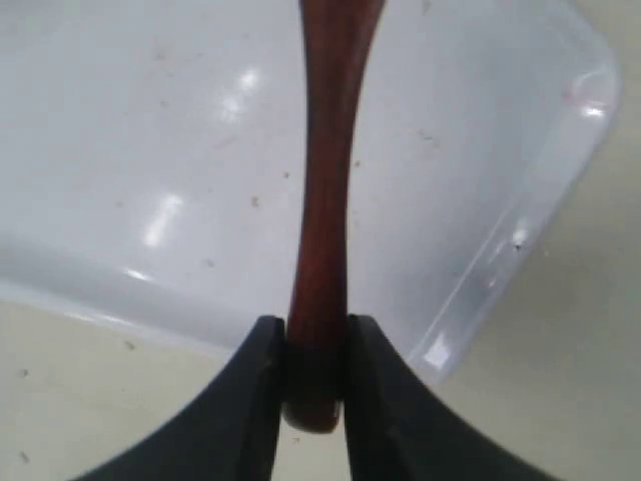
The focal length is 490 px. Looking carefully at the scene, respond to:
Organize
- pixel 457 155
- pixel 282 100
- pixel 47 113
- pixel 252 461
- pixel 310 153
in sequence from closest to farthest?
pixel 252 461 → pixel 310 153 → pixel 47 113 → pixel 282 100 → pixel 457 155

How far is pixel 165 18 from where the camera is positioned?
16.2 centimetres

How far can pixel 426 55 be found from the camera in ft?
0.645

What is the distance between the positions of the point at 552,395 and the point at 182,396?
208mm

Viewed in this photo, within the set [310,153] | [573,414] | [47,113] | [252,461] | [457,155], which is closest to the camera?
[252,461]

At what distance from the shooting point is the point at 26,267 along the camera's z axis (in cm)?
16.6

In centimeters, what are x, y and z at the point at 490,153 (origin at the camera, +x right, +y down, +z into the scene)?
(7.6, -2.9, 21.9)

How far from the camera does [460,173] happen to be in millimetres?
217

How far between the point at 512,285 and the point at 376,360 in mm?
172

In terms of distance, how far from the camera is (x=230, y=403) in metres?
0.078

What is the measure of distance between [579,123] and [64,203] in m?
0.215

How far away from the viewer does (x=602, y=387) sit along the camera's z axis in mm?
299

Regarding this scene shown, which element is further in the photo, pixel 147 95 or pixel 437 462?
pixel 147 95

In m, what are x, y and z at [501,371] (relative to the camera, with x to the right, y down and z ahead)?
(0.097, 0.080, 0.264)

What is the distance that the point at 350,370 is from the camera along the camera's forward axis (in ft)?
0.331

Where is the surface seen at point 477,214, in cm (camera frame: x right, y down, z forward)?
(7.2, -0.2, 22.6)

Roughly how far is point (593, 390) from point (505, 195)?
15.3 centimetres

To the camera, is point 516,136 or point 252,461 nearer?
point 252,461

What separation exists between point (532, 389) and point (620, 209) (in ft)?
0.354

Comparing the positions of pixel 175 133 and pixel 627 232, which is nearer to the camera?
pixel 175 133

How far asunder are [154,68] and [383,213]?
104 mm

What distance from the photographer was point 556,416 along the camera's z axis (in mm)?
293

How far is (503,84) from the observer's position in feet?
0.697
